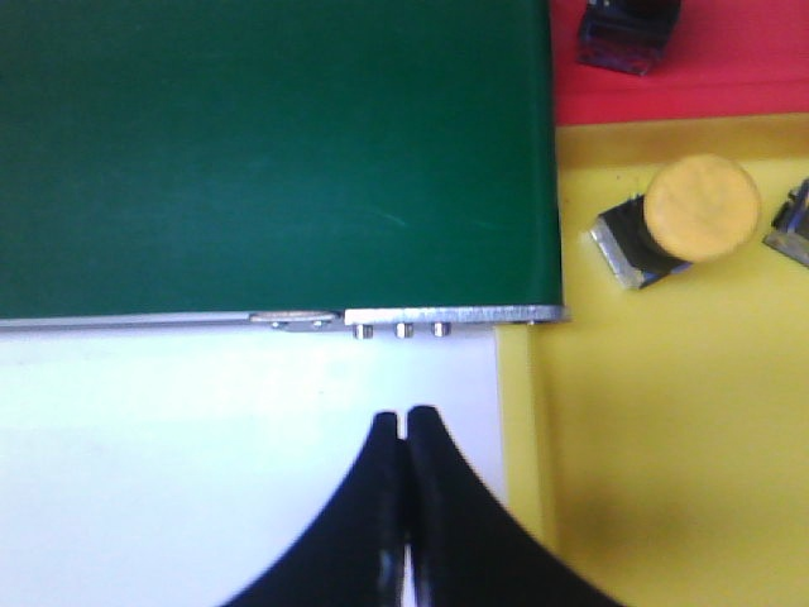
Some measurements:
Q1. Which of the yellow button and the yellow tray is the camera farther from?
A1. yellow tray

